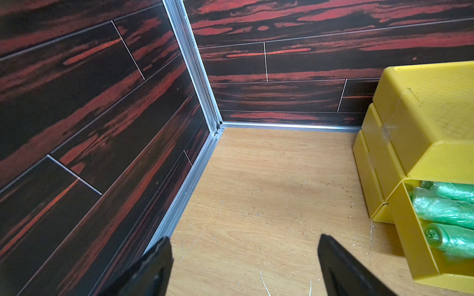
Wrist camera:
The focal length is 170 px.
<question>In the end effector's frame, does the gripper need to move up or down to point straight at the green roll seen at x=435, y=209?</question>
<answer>Down.</answer>
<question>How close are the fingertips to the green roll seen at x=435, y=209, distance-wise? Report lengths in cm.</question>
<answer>33.5 centimetres.</answer>
